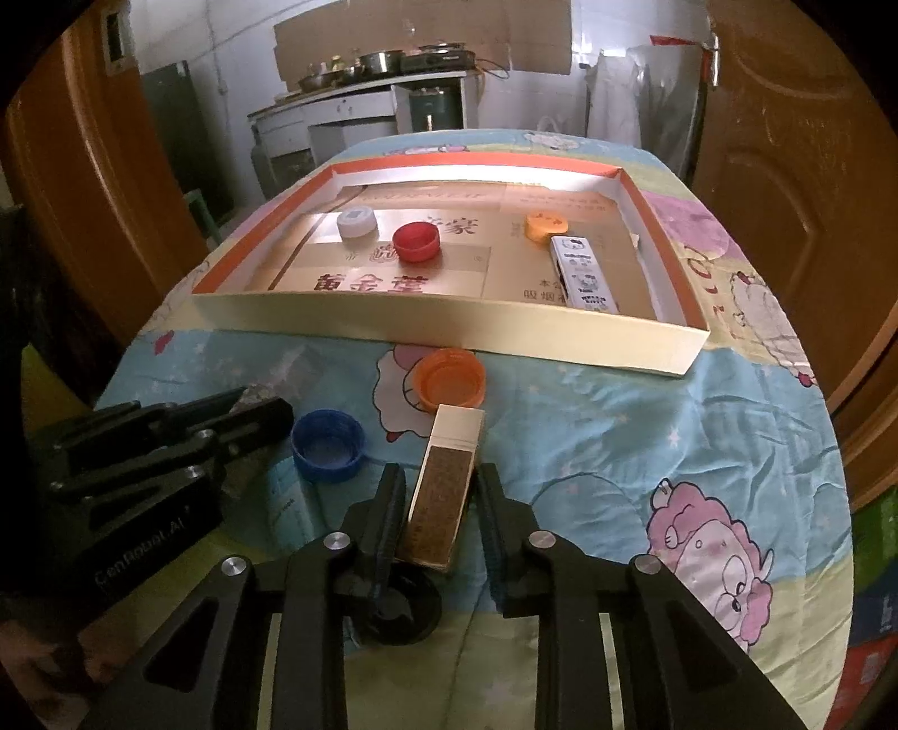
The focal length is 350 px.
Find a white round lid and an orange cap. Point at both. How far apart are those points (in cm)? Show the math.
White round lid: at (357, 221), depth ≈ 22.9 cm
Orange cap: at (450, 376), depth ≈ 14.7 cm
Gap across the image ≈ 13.4 cm
Depth gap = 22.9 − 14.7 = 8.2 cm
Straight-line distance = √(gap across the image² + depth gap²) = √(13.4² + 8.2²) = 15.7 cm
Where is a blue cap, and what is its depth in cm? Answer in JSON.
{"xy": [325, 439], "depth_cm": 13.9}
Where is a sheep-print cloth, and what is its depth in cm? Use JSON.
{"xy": [715, 470], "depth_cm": 11.4}
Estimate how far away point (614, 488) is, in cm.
11.8
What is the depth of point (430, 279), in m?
0.202
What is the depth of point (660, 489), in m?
0.114
